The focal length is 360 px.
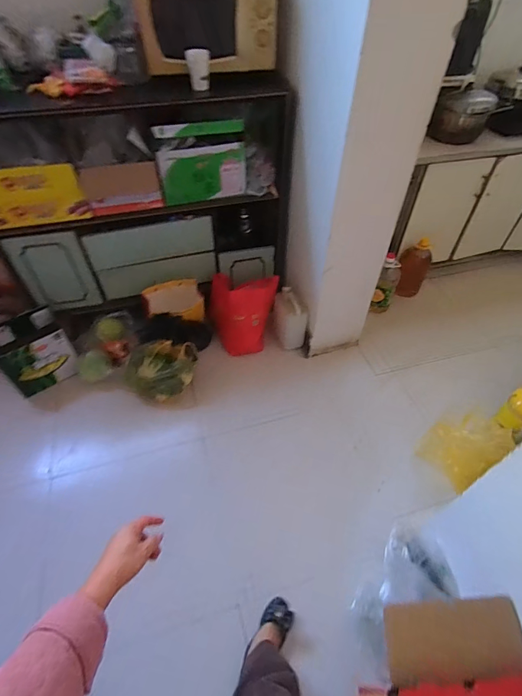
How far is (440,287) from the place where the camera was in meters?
2.039

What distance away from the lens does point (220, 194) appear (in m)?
1.420

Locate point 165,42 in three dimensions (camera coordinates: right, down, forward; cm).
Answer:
(-30.5, -97.5, 115.4)

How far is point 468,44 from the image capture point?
1.467 metres

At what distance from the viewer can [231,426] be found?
1464mm

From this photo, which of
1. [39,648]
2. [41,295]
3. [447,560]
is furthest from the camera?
[41,295]

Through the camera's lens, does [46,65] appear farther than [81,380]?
No

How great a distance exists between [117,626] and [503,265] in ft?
8.130

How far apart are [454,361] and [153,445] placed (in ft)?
4.502

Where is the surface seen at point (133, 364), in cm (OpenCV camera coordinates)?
(-52.5, 6.7, 148.2)

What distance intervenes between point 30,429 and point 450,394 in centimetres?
180.6

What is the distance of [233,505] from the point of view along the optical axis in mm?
1345

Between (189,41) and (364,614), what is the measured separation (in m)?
1.810

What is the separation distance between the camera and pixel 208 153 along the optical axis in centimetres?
131.5

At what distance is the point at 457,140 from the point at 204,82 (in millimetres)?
1135

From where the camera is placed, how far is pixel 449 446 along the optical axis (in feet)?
4.245

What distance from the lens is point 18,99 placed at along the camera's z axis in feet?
3.973

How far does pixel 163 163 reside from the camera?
1.285m

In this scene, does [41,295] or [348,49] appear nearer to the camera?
[348,49]

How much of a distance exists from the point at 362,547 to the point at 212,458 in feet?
2.017

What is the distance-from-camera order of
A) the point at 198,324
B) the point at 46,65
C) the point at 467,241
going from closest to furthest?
the point at 46,65
the point at 198,324
the point at 467,241

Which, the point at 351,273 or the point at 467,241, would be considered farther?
the point at 467,241

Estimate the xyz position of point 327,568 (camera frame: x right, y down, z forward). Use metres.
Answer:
(0.225, 0.745, 1.223)
